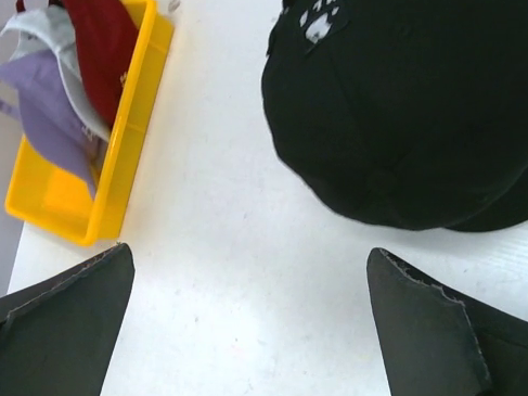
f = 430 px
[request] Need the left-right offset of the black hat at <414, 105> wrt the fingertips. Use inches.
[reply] Around 3.1 inches right.
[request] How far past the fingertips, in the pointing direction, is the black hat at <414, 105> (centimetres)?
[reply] Around 9.0 centimetres to go.
